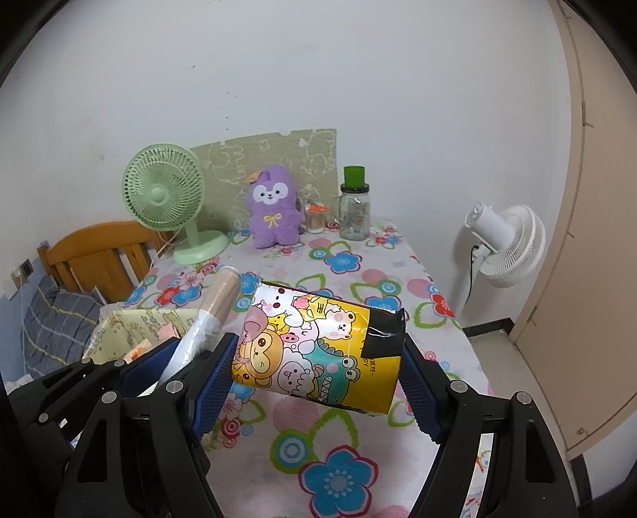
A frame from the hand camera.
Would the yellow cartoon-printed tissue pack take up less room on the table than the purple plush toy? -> Yes
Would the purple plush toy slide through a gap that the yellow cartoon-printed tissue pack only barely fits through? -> No
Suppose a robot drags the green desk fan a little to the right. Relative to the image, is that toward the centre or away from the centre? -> Toward the centre
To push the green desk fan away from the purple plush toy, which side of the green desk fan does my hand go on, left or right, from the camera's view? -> Right
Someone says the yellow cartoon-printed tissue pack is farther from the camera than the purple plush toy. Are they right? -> No
